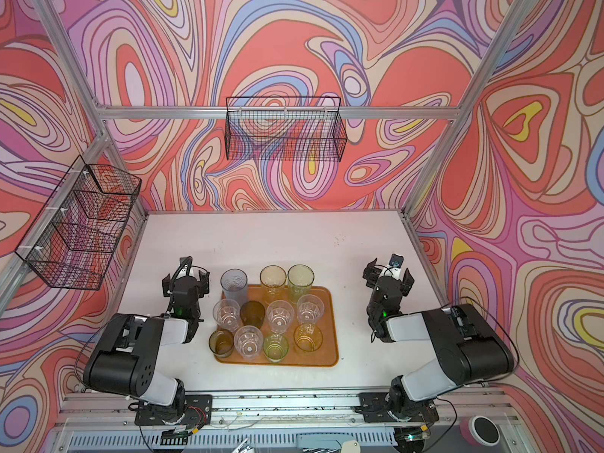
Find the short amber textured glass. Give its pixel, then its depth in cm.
(221, 341), 85.5 cm
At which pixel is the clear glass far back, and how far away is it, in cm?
(310, 308), 91.6 cm
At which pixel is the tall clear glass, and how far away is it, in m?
(280, 315), 0.914 m
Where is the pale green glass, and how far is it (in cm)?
(276, 347), 85.5 cm
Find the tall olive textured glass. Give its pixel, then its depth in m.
(252, 312), 0.853 m
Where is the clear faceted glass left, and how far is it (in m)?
(226, 314), 0.913 m
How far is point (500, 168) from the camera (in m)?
0.775
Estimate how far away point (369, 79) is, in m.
0.868
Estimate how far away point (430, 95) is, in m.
0.897
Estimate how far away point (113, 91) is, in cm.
87.1
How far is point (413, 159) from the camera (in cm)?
108.3
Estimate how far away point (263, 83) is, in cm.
86.9
